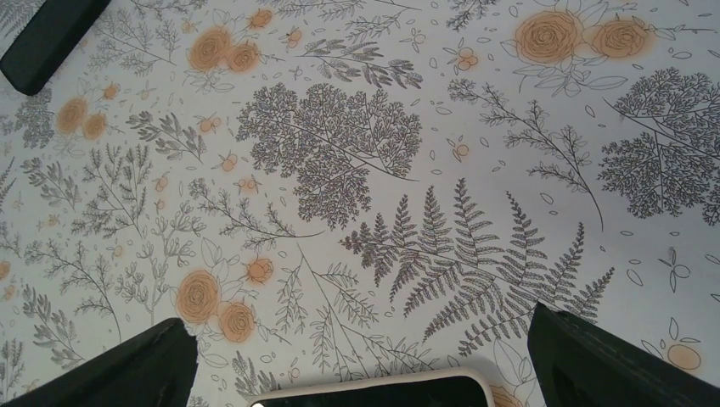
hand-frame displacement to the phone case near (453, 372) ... 4.7 cm right / 9.8 cm down / 7.3 cm forward
